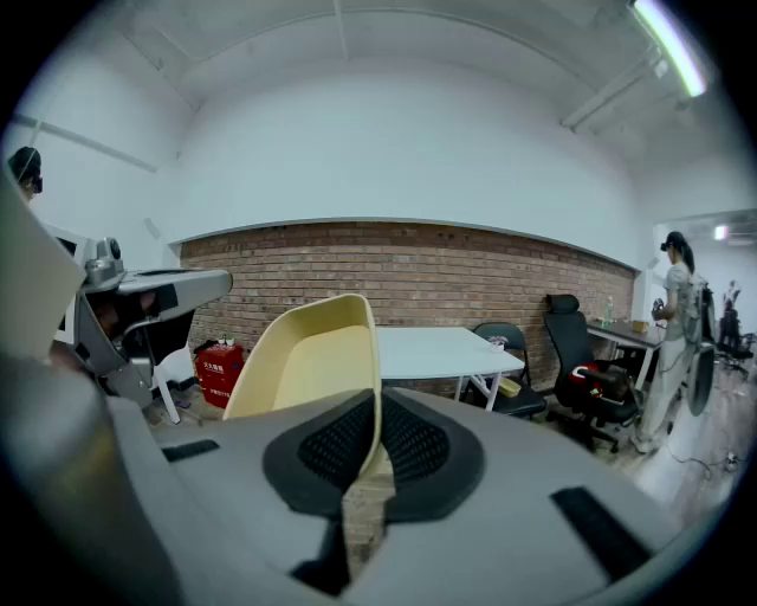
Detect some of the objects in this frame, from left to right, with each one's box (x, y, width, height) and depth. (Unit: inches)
white folding table: [377, 327, 147, 84]; 30.0 in
black office chair: [462, 323, 84, 95]; 30.4 in

